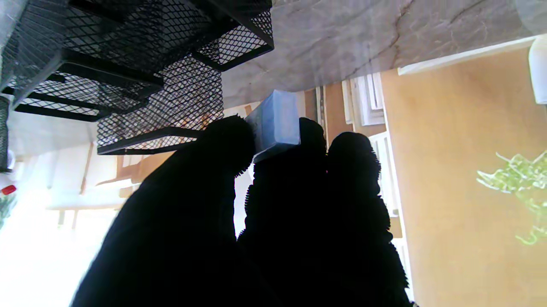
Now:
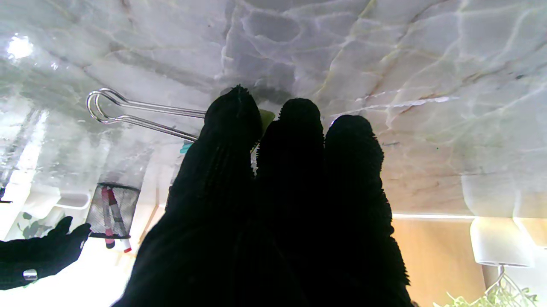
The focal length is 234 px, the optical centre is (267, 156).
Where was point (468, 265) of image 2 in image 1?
[524, 110]
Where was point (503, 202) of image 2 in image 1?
out of view
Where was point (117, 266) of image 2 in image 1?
[61, 223]
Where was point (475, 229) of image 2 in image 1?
[536, 55]
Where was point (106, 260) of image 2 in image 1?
[47, 219]
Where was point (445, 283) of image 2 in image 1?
[493, 142]
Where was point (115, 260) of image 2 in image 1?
[57, 217]
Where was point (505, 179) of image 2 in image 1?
out of view
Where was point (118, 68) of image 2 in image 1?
out of view
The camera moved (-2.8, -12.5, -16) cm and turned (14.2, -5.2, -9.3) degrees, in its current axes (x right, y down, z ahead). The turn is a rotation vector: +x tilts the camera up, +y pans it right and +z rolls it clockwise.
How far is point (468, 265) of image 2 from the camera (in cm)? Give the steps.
Match in image 1: (524, 110)
Lens distortion: too large to triangulate
Estimated depth ≈ 38.4 cm
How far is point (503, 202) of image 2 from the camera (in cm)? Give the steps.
Match in image 1: out of view, so can't triangulate
Estimated depth ≈ 27.9 cm
